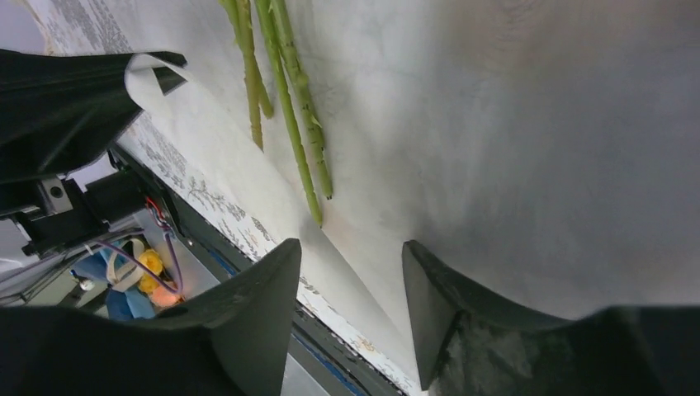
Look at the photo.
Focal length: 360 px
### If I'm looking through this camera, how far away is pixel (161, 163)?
40.1 cm.

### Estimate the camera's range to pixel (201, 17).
18.8 cm.

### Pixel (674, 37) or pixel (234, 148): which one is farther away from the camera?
Pixel (234, 148).

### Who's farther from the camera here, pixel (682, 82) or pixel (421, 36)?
Pixel (421, 36).

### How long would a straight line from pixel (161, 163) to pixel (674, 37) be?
43.4 cm.

